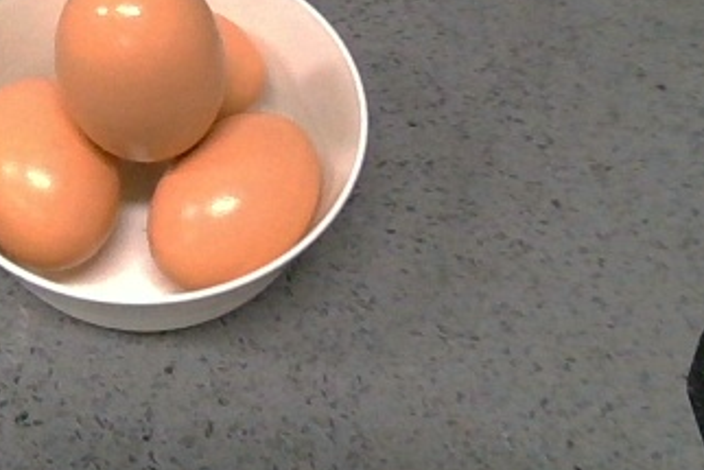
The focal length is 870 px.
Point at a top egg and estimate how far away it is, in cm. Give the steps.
Position in the image: (138, 44)
Edges: (55, 60), (224, 60)
Size in the image = 224 - 55 = 169 px
True size ≈ 4.1 cm
Depth = focal length * true size / size in the image = 870 * 4.1 / 169 = 21.1 cm
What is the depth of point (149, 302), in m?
0.203
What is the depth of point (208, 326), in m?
0.248
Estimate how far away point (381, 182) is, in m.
0.279
